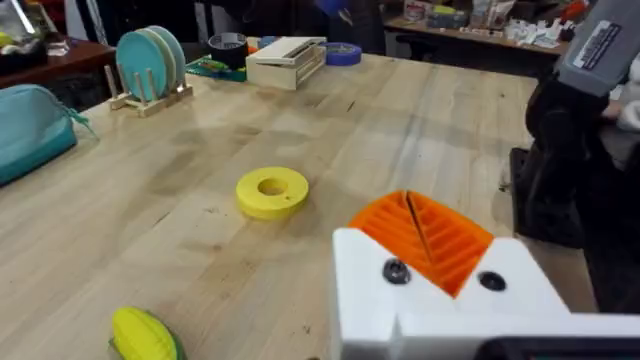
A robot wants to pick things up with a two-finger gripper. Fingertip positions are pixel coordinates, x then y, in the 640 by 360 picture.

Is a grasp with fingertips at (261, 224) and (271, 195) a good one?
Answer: Yes

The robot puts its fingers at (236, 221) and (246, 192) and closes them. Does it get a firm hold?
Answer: No

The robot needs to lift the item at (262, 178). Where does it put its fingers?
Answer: [[268, 192], [318, 207]]

